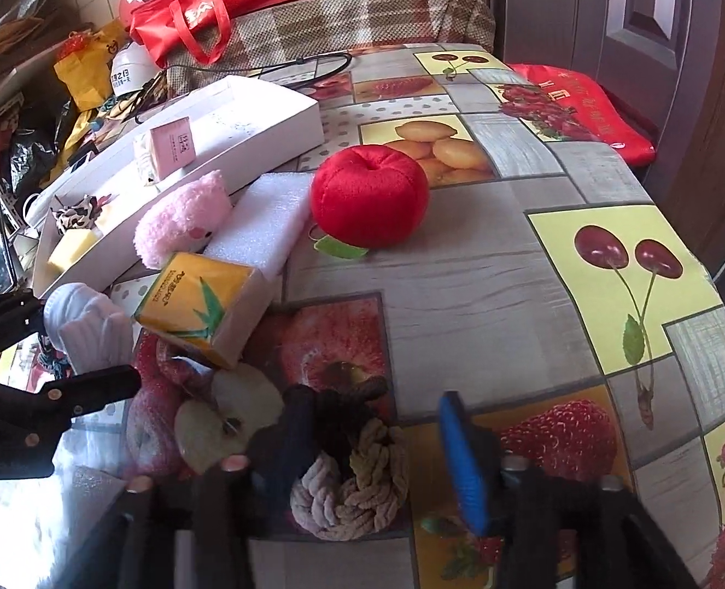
depth of pixel (384,402)
A rough figure will do. Don't use digits.
Answer: Fourteen centimetres
Could you estimate how far pixel (575,262) is from the camera? A rough figure will do. Don't use digits.
Answer: Seventeen centimetres
From the camera, how far is pixel (515,335)? A rough figure will do. Don't use digits.
Answer: Fifteen centimetres
Please determine whether pixel (620,509) is closer to the camera than pixel (458,413).
Answer: Yes
Could you estimate how far pixel (173,178) is from the camera? A rough figure will do. Don't use digits.
Answer: Thirty centimetres
